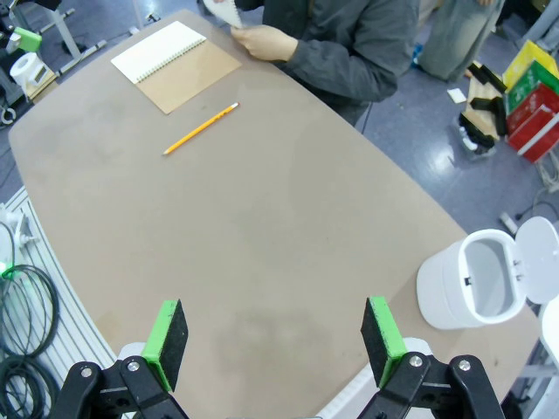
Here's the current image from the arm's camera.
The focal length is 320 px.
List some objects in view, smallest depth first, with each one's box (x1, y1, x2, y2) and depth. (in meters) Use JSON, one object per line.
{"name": "white trash bin", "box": [417, 216, 559, 329], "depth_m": 0.448}
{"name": "spiral notebook", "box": [111, 21, 240, 113], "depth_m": 0.647}
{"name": "green box", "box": [507, 60, 559, 114], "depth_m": 1.485}
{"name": "red box", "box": [507, 84, 559, 162], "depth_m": 1.510}

